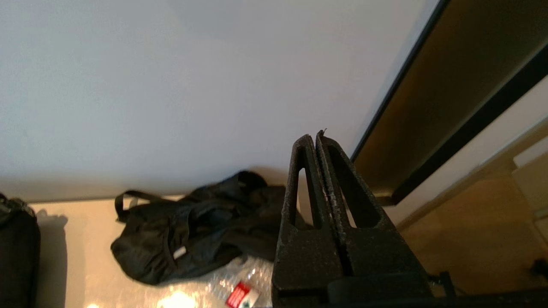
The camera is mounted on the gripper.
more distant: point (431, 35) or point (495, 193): Point (495, 193)
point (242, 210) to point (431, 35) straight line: 528 mm
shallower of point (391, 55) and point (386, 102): Point (391, 55)
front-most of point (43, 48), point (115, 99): Point (43, 48)
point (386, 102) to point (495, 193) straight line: 1728 mm
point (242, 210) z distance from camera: 687 mm
